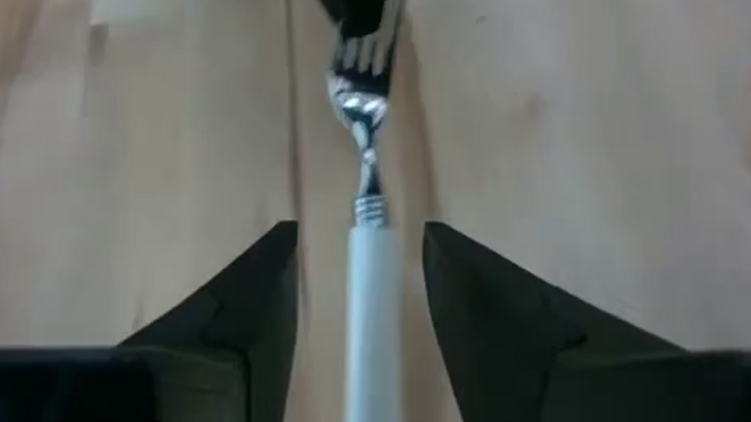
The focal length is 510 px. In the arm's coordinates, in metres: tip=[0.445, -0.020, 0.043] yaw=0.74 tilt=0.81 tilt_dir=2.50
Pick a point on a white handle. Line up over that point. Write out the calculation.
White handle: at (372, 288)
Going straight down, the gripper lands at: (380, 279)
Offset right in the picture ≈ -0.003 m
Offset up in the picture ≈ -0.003 m
Picture right, in the arm's axes = (cos(yaw), sin(yaw)) = (cos(0.74), sin(0.74)) = (0.738, 0.674)
Picture up, in the arm's axes = (-sin(yaw), cos(yaw)) = (-0.674, 0.738)
Move = offset right × picture right + offset up × picture up = -0.003 × (0.738, 0.674) + (-0.003) × (-0.674, 0.738) = (0.000, -0.004) m
Target = tip + move = (0.445, -0.020) + (0.000, -0.004) = (0.445, -0.024) m
Length of the move = √(0.000² + (-0.004)²) = 0.004 m
Already lined up (within 0.02 m)? 0.004 < 0.02, so yes
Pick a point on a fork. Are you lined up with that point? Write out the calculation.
Fork: at (359, 78)
Going straight down, the gripper lands at: (380, 279)
Offset right in the picture ≈ -0.002 m
Offset up in the picture ≈ 0.064 m
Picture right, in the arm's axes = (cos(yaw), sin(yaw)) = (cos(0.74), sin(0.74)) = (0.738, 0.674)
Picture up, in the arm's axes = (-sin(yaw), cos(yaw)) = (-0.674, 0.738)
Move = offset right × picture right + offset up × picture up = -0.002 × (0.738, 0.674) + 0.064 × (-0.674, 0.738) = (-0.045, 0.046) m
Target = tip + move = (0.445, -0.020) + (-0.045, 0.046) = (0.400, 0.026) m
Length of the move = √((-0.045)² + 0.046²) = 0.064 m
Lined up (within 0.02 m)? 0.064 ≥ 0.02, so no
